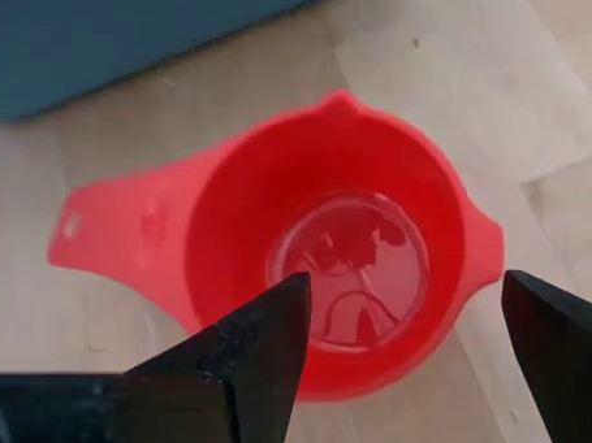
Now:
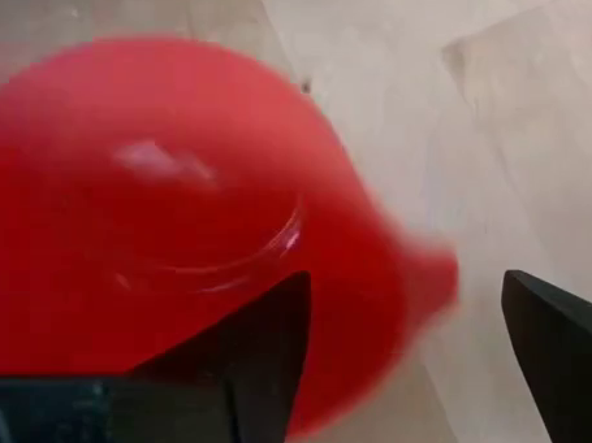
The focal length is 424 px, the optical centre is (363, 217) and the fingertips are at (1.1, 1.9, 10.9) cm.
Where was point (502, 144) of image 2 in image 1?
[578, 272]
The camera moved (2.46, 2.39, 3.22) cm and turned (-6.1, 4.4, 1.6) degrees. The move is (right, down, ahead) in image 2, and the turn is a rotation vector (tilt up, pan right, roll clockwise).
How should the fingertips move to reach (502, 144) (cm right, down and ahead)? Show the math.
Match in image 1: (578, 272)
Lens distortion: small
With the camera's turn undone = (578, 272) rotated by (6.1, -4.4, -1.6) degrees = (538, 220)
Shift in y = 220 − 144 = 76 px
Pixels from centre = 220 − 217 = 3 px
Depth = (focal length × move down − pixels from centre × move ahead) ÷ shift = (424 × 2.39 − 3 × 3.22) ÷ 76 = (1013.36 − 9.66) ÷ 76 = 1003.7 ÷ 76 = 13.2 cm
Right of the camera = (x − centre x) × depth ÷ focal length = (502 − 363) × 13.2 ÷ 424 = 4.3 cm
Down from the camera = (y − centre y) × depth ÷ focal length = (144 − 217) × 13.2 ÷ 424 = -2.3 cm
From the fingertips = (right, down, depth) − fingertips = (4.3, -2.3, 13.2) − (1.1, 1.9, 10.9) = (3.2, -4.2, 2.3) cm
Between the fingers? no
